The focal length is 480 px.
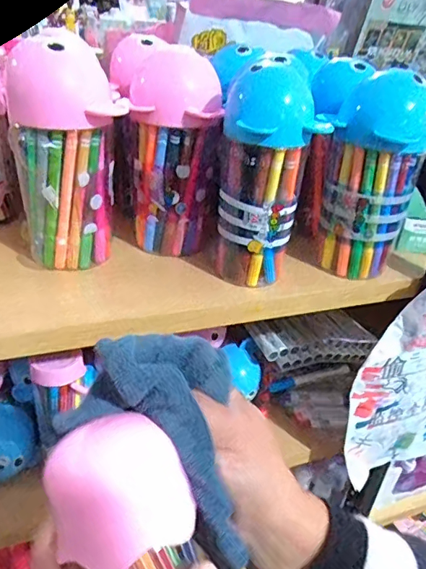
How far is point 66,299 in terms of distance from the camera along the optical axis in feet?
1.438

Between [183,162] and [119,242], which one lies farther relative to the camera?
[119,242]

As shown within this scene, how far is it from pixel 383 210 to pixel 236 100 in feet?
0.574

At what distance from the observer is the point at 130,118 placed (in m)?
0.470

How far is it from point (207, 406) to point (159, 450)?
3.6 cm

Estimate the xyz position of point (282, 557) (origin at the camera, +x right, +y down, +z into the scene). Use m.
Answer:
(0.040, 0.156, 0.270)

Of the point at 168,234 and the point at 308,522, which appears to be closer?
the point at 308,522

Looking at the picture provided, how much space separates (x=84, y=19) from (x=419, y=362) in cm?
228.3

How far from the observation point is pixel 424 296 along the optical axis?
47.9cm

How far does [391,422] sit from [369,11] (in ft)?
1.753

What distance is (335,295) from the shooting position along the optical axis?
0.495 meters

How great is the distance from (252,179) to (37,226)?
0.206 m

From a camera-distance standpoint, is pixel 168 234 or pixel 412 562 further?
pixel 168 234

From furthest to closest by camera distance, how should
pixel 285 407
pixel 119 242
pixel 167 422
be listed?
pixel 285 407 → pixel 119 242 → pixel 167 422

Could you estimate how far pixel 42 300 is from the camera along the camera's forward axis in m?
0.431

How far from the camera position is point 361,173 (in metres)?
0.458

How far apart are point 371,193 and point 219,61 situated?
0.234m

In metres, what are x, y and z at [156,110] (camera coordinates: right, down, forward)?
(-0.053, -0.161, 0.452)

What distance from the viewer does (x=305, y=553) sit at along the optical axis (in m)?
0.273

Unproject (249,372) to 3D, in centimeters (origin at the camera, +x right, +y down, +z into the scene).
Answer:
(5.0, 12.0, 65.3)

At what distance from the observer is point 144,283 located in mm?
473

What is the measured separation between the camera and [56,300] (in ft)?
1.420

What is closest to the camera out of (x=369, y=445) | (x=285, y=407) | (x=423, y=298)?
(x=423, y=298)
